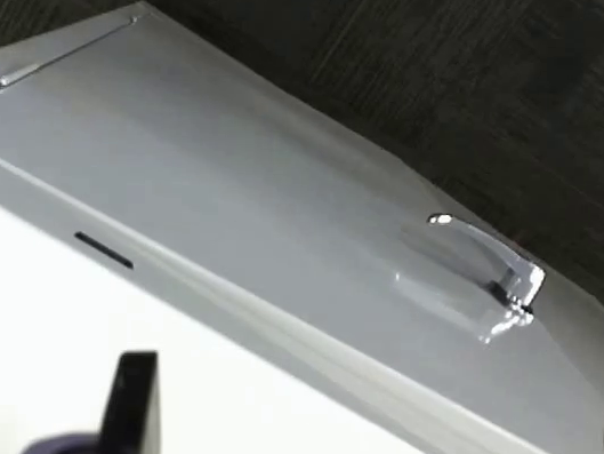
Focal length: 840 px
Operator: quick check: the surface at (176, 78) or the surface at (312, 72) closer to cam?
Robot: The surface at (176, 78) is closest.
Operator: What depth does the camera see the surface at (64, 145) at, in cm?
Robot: Maybe 40.6 cm.
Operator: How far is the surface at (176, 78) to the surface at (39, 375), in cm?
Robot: Approximately 50.3 cm.
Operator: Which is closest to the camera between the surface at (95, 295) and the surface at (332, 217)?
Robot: I'd say the surface at (95, 295).
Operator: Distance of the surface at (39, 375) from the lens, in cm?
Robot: It's roughly 32.9 cm from the lens.
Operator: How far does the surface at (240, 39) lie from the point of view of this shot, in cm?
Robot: I'd estimate 131.7 cm.
